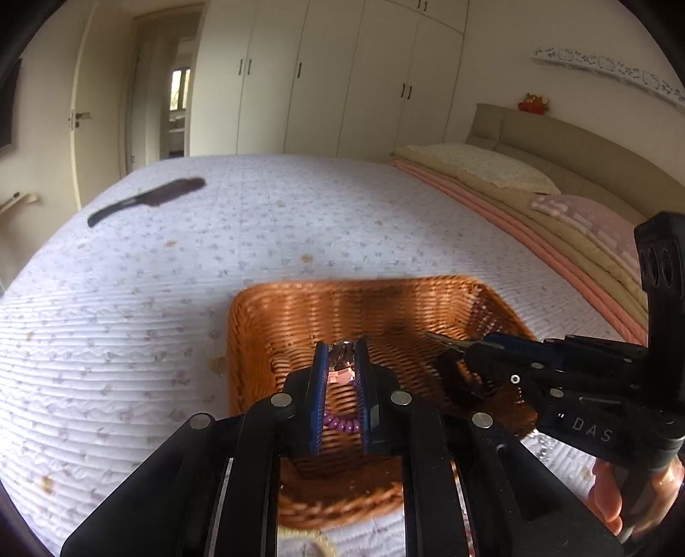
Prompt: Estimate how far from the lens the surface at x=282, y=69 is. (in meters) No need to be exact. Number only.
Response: 1.35

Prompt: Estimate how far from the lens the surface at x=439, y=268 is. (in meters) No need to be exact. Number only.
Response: 0.45

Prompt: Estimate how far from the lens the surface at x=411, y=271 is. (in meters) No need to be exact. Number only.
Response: 0.42

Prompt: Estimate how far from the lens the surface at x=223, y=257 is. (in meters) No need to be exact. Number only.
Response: 0.36

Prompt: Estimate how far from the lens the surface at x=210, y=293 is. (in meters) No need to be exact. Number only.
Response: 0.29

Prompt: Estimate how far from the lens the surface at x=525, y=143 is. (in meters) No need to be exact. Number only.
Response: 1.10

